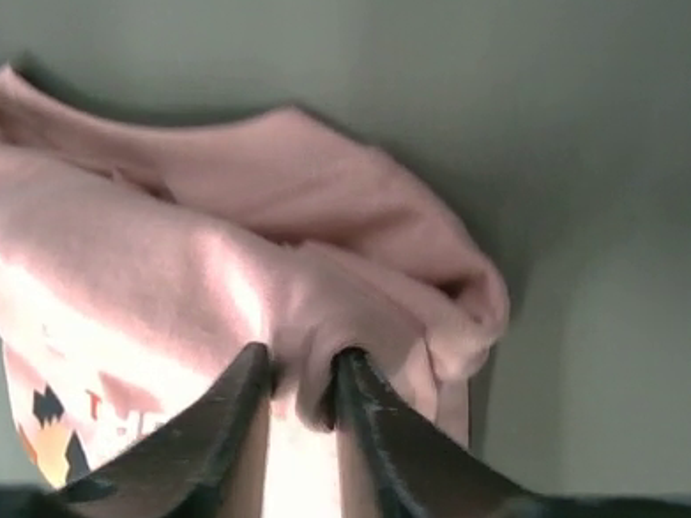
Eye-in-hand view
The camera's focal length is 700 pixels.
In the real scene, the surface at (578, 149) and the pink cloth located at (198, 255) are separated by 99 mm, point to point.
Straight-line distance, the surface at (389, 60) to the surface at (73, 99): 138 mm.
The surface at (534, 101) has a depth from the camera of 159 mm.
